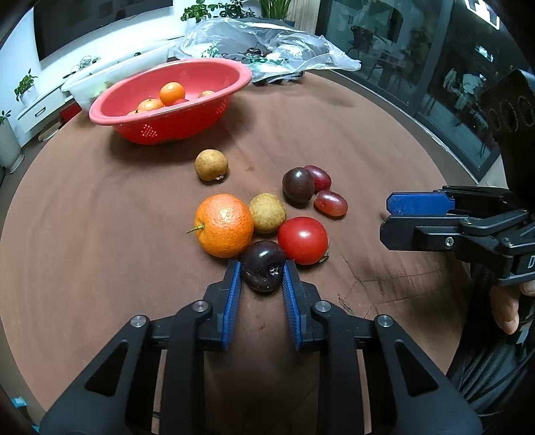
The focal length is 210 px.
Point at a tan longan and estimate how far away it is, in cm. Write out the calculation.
Location: (268, 212)
Opposite edges: (263, 193), (273, 232)
Size in pixels = √((273 - 263)² + (232 - 193)²) = 40 px
True size ≈ 2.7 cm
Distance from the camera = focal length × true size / size in pixels = 210 × 2.7 / 40 = 14.2 cm
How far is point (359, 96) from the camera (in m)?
0.333
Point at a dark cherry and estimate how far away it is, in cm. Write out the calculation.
Location: (263, 266)
Opposite edges: (257, 292), (267, 240)
Size in pixels = √((267 - 257)² + (292 - 240)²) = 53 px
True size ≈ 3.0 cm
Distance from the camera = focal length × true size / size in pixels = 210 × 3.0 / 53 = 11.9 cm
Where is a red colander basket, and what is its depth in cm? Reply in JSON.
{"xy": [174, 127], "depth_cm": 16.7}
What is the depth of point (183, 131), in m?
0.179
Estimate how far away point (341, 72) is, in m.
1.939
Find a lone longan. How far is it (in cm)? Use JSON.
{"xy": [211, 165], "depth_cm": 15.7}
